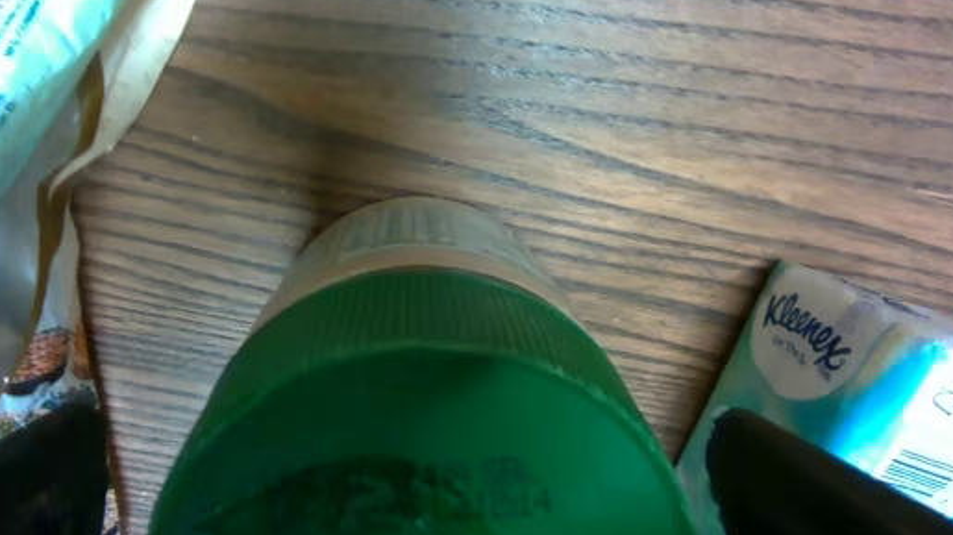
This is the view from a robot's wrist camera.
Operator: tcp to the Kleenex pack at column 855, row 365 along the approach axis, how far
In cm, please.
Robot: Around 1.9 centimeters forward.
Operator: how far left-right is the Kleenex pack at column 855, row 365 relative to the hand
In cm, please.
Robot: For the Kleenex pack at column 855, row 365: 8.1 centimeters right.
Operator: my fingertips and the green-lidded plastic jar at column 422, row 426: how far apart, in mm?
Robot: 37 millimeters, roughly.
